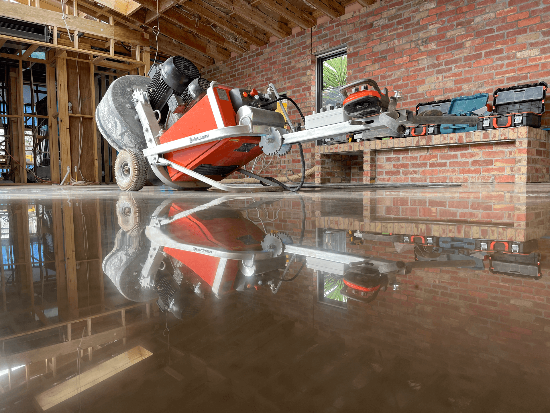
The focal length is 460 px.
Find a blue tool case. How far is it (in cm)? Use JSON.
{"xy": [465, 110], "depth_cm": 385.4}
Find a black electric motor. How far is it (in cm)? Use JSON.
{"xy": [169, 82], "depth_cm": 283.3}
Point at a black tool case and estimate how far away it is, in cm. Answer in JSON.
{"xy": [516, 107], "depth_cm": 360.3}
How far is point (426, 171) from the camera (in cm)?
401.4
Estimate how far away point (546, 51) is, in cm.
370.7
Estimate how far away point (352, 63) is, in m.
4.896
